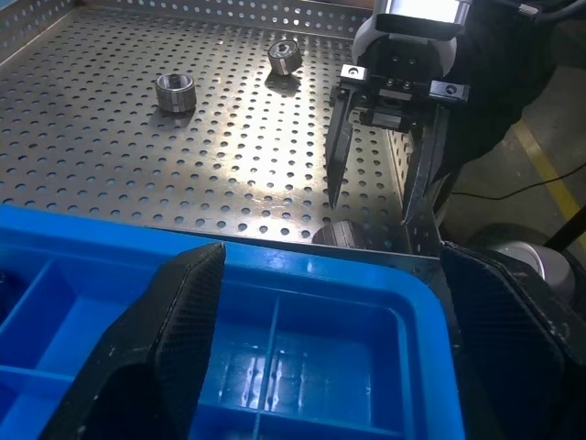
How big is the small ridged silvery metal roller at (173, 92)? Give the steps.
Real size ≈ 3.7 cm
Edge pixels: (156, 95), (194, 90)
Size in the image = √((194 − 156)² + (95 − 90)²) = 38 px
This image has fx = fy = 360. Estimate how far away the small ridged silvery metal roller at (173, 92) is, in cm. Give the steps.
Distance = focal length × real size ÷ size in the image = 360 × 3.7 ÷ 38 = 35.1 cm
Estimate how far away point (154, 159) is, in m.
0.306
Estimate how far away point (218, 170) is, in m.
0.304
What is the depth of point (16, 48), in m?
0.410
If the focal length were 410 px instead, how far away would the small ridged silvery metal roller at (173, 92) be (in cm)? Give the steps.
Distance = focal length × real size ÷ size in the image = 410 × 3.7 ÷ 38 = 39.9 cm
